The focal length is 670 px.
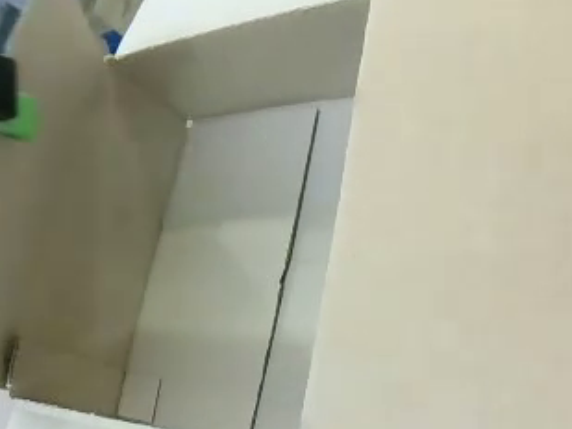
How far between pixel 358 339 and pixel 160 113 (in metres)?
0.330

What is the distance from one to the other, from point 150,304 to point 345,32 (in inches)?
9.41

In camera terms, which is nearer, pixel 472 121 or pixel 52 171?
pixel 472 121

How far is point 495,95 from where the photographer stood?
262 mm

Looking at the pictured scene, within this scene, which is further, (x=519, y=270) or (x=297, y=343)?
(x=297, y=343)

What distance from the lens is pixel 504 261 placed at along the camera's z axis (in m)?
0.236

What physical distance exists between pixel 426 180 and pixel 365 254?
0.038 meters

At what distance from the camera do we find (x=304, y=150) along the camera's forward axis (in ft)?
1.545

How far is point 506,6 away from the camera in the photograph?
0.914 ft

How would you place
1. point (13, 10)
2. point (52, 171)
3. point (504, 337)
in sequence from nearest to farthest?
point (504, 337), point (52, 171), point (13, 10)

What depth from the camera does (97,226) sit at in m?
0.451

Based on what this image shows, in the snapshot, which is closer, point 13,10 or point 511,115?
point 511,115

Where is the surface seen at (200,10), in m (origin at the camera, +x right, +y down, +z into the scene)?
(-0.058, -0.141, 0.445)

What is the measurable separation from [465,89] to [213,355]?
0.842 feet

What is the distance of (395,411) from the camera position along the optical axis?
0.220 m

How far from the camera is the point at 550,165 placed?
248 mm

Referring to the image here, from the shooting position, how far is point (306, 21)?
1.313 ft

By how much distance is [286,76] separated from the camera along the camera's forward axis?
462mm

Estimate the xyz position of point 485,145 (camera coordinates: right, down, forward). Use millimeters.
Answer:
(78, -28, 254)

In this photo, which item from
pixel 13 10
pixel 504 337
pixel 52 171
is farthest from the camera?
pixel 13 10

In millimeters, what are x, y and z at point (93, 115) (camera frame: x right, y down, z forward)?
(-131, -70, 445)

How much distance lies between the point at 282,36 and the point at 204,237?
0.157m

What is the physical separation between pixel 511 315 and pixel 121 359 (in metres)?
0.322
